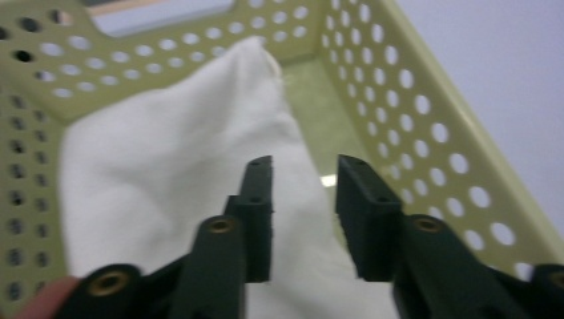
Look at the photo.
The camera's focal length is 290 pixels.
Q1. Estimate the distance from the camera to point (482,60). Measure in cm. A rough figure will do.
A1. 23 centimeters

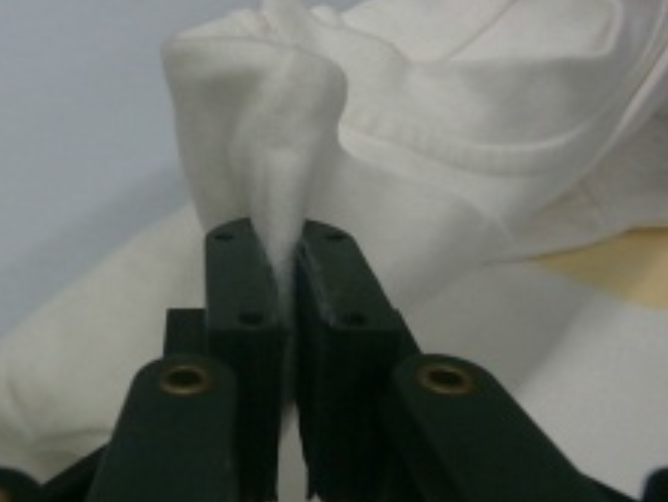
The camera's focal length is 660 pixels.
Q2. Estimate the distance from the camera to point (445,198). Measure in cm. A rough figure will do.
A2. 15 centimeters

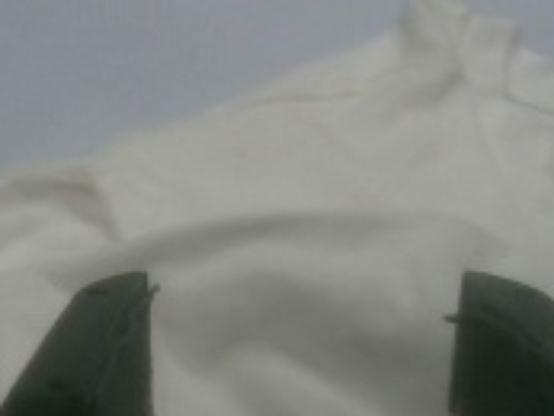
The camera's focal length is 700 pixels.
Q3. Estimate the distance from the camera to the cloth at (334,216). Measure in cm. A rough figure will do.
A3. 19 centimeters

